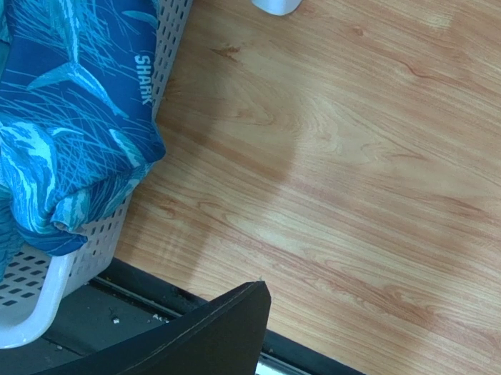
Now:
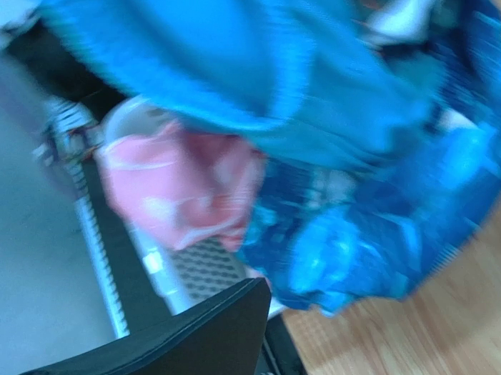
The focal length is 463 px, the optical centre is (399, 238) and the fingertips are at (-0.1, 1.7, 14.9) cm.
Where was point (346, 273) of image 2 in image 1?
[54, 174]
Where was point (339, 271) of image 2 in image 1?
[50, 179]
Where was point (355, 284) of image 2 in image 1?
[70, 177]
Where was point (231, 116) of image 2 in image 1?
out of view
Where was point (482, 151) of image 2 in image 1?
out of view
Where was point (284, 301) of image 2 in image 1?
[53, 251]
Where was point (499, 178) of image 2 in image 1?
out of view
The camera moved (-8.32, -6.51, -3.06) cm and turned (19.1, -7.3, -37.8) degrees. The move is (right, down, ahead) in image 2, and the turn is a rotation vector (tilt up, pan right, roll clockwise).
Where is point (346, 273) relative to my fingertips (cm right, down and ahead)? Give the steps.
Same point in image 1: (54, 174)
Lens distortion: small
Without the rotation = (54, 174) rotated by (-19.1, 7.3, 37.8) degrees = (201, 161)
Shift in x = 201 − 346 = -145 px
Pixels from centre = 201 − 399 = -198 px
Depth = (focal length × move right − pixels from centre × move ahead) / shift = (463 × (-8.32) − (-198) × (-3.06)) / (-145) = (-3852.16 − 605.88) / (-145) = -4458.04 / (-145) = 30.7 cm
Right of the camera = (x − centre x) × depth / focal length = (346 − 399) × 30.7 / 463 = -3.5 cm
Down from the camera = (y − centre y) × depth / focal length = (273 − 238) × 30.7 / 463 = 2.3 cm
Offset = (right, down, depth) − fingertips = (-3.5, 2.3, 30.7) − (-0.1, 1.7, 14.9) = (-3.4, 0.6, 15.8) cm
Would the fingertips close on that exact spot? no
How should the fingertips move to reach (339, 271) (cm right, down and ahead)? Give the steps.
Same point in image 1: (50, 179)
Lens distortion: small
Without the rotation = (50, 179) rotated by (-19.1, 7.3, 37.8) degrees = (195, 162)
Shift in x = 195 − 339 = -144 px
Pixels from centre = 195 − 399 = -204 px
Depth = (focal length × move right − pixels from centre × move ahead) / shift = (463 × (-8.32) − (-204) × (-3.06)) / (-144) = (-3852.16 − 624.24) / (-144) = -4476.4 / (-144) = 31.1 cm
Right of the camera = (x − centre x) × depth / focal length = (339 − 399) × 31.1 / 463 = -4.0 cm
Down from the camera = (y − centre y) × depth / focal length = (271 − 238) × 31.1 / 463 = 2.2 cm
Offset = (right, down, depth) − fingertips = (-4.0, 2.2, 31.1) − (-0.1, 1.7, 14.9) = (-3.9, 0.5, 16.2) cm
Would the fingertips close on that exact spot? no
